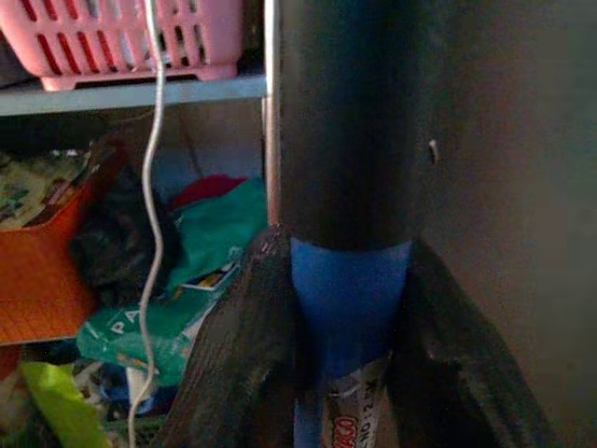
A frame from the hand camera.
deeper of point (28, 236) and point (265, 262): Point (28, 236)
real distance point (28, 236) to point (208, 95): 276 mm
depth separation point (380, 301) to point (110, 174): 548 mm
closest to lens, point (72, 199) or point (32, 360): Point (72, 199)
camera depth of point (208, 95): 414 mm
